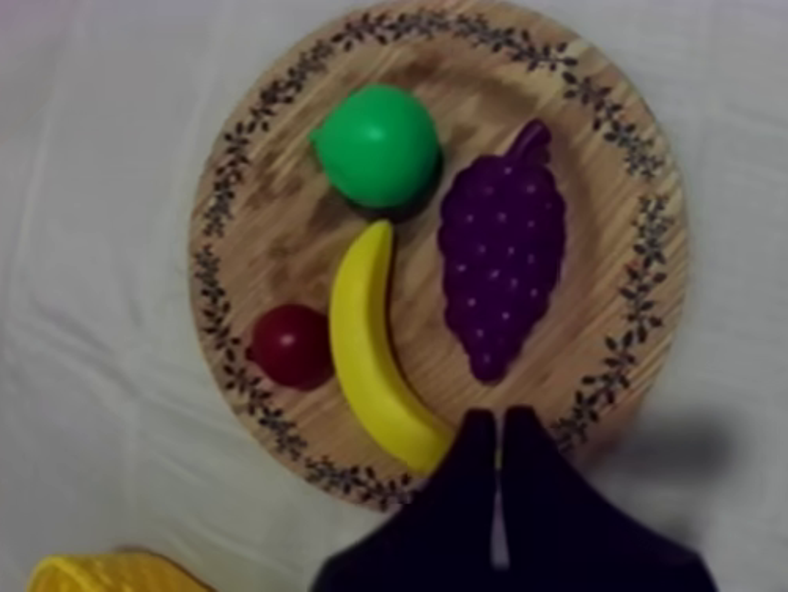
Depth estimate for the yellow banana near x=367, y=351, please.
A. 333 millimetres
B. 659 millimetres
A
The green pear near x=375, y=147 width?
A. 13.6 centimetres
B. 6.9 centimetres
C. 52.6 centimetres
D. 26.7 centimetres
B
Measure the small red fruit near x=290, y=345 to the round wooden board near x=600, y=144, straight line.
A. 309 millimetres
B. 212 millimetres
B
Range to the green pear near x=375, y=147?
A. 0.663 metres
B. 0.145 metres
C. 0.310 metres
C
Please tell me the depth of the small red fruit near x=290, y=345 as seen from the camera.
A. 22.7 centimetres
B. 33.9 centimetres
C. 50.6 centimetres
B
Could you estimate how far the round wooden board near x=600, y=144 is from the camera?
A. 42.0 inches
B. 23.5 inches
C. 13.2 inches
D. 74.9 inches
C
